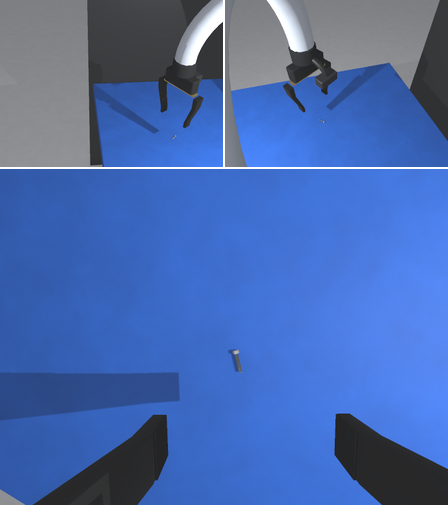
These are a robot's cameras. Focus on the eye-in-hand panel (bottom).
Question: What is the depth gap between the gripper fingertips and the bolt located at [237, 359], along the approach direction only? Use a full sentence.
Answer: For the fingertips to be even with the bolt located at [237, 359], the arm must advance 87 millimeters.

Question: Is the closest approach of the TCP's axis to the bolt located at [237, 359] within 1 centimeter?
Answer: No

